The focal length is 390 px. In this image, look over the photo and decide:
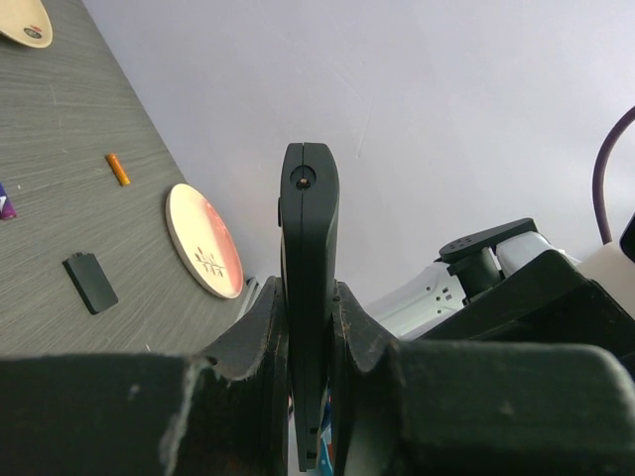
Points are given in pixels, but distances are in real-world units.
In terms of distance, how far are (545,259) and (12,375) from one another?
0.653 feet

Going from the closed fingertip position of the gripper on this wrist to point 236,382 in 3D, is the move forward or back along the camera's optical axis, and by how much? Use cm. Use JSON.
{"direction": "back", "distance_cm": 10.6}

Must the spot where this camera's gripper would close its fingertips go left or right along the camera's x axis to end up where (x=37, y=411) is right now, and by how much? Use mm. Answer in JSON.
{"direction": "left", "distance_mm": 19}

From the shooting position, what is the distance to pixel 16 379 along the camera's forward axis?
1.28 inches

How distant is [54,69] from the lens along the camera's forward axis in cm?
47.2

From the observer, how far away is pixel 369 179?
765mm

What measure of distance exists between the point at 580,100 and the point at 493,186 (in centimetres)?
21.5

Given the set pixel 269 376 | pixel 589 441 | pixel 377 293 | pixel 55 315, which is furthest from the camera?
pixel 377 293

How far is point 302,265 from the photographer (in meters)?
0.09

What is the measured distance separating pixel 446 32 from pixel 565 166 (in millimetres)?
346

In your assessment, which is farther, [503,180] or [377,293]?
[377,293]

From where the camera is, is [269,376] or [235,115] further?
[235,115]

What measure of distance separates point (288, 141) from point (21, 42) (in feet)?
1.37

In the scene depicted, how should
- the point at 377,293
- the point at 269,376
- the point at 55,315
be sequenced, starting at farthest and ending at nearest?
the point at 377,293 → the point at 55,315 → the point at 269,376

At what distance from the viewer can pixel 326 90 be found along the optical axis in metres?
0.71

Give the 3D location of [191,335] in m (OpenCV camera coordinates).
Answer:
(-0.163, 0.123, 0.500)

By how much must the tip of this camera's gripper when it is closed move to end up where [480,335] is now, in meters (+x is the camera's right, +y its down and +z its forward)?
(0.076, 0.025, 0.025)

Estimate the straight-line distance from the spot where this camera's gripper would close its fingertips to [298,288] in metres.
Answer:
0.05

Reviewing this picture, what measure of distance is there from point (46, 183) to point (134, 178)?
0.546 feet

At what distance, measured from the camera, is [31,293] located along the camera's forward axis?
305 mm

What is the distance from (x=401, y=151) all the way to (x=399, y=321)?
0.38 metres

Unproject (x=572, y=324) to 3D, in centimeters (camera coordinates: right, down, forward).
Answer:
(11.3, 3.8, 17.1)

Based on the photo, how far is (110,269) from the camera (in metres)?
0.41

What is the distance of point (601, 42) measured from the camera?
683 mm

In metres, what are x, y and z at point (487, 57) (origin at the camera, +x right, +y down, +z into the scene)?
(0.304, -0.329, 0.693)

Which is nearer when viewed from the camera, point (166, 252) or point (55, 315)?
point (55, 315)

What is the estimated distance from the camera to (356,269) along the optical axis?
32.48 inches
